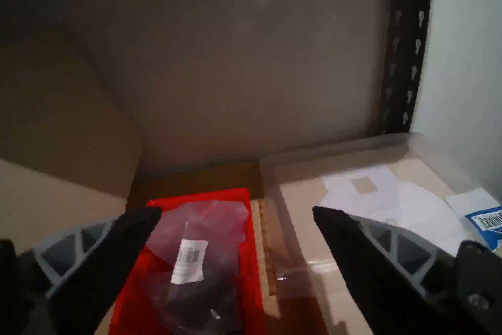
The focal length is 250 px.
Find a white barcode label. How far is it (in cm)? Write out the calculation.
Position in the image: (188, 270)
Edges: (186, 283), (192, 240)
Apparent size = sqrt((192 - 186)^2 + (283 - 240)^2) = 43 px
Actual size: about 3.0 cm
Depth = focal length * actual size / apparent size = 250 * 3.0 / 43 = 17.4 cm
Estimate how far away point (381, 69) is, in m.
0.371
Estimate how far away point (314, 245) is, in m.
0.218
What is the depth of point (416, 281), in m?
0.058
